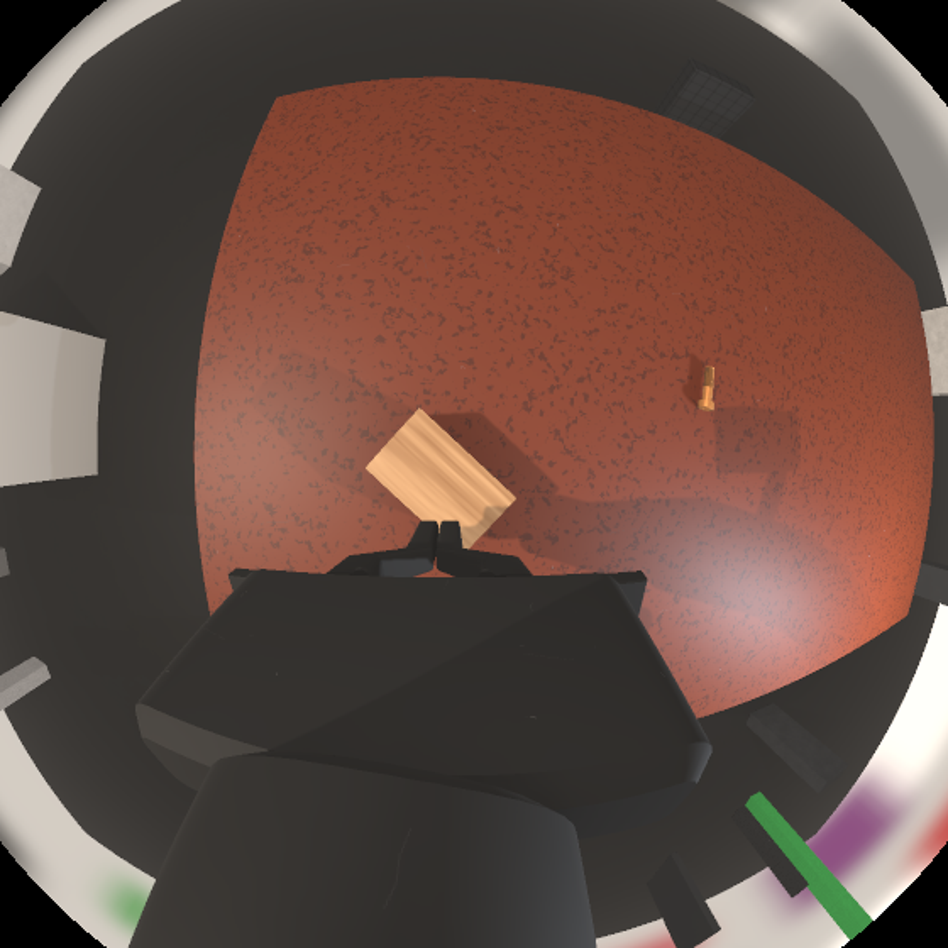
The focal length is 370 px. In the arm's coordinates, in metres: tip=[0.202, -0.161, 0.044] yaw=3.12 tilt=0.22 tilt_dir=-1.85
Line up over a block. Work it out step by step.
Block: pixel (439, 478)
Going straight down, the gripper lands at: (442, 514)
Gap right in the picture ≈ -0.001 m
Gap up in the picture ≈ 0.019 m
Picture right, in the arm's axes = (cos(yaw), sin(yaw)) = (cos(3.12), sin(3.12)) = (-1.000, 0.022)
Picture up, in the arm's axes = (-sin(yaw), cos(yaw)) = (-0.022, -1.000)
Move = gap right × picture right + gap up × picture up = -0.001 × (-1.000, 0.022) + 0.019 × (-0.022, -1.000) = (0.001, -0.019) m
Target = tip + move = (0.202, -0.161) + (0.001, -0.019) = (0.203, -0.180) m
Length of the move = √(0.001² + (-0.019)²) = 0.019 m
Lined up before moving (within 0.02 m)? 0.019 < 0.02, so yes
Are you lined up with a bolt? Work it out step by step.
Bolt: pixel (706, 390)
Going straight down, the gripper lands at: (442, 514)
Gap right in the picture ≈ 0.184 m
Gap up in the picture ≈ 0.075 m
Picture right, in the arm's axes = (cos(yaw), sin(yaw)) = (cos(3.12), sin(3.12)) = (-1.000, 0.022)
Picture up, in the arm's axes = (-sin(yaw), cos(yaw)) = (-0.022, -1.000)
Move = gap right × picture right + gap up × picture up = 0.184 × (-1.000, 0.022) + 0.075 × (-0.022, -1.000) = (-0.186, -0.071) m
Target = tip + move = (0.202, -0.161) + (-0.186, -0.071) = (0.016, -0.232) m
Length of the move = √((-0.186)² + (-0.071)²) = 0.199 m
Lined up (within 0.02 m)? 0.199 ≥ 0.02, so no
